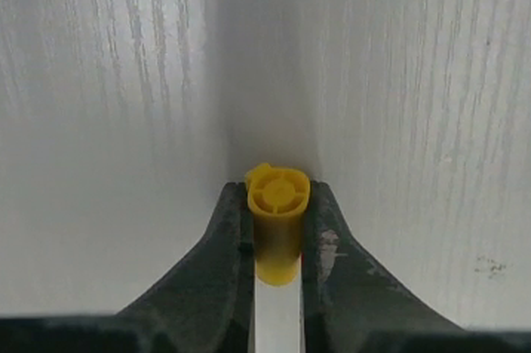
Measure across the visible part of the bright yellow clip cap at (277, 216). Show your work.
Physical span ≈ 2.7 cm
Opposite edges: (277, 168), (277, 285)
Span in pixels = 285 − 168 = 117 px
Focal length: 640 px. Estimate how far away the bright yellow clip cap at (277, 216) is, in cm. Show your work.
Distance from the camera = focal length × physical span / span in pixels = 640 × 2.7 / 117 = 14.8 cm
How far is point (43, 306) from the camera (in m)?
0.17
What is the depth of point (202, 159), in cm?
14.7
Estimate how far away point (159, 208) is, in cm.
15.3
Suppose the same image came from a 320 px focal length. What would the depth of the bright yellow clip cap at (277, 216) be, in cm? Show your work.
Distance from the camera = focal length × physical span / span in pixels = 320 × 2.7 / 117 = 7.4 cm
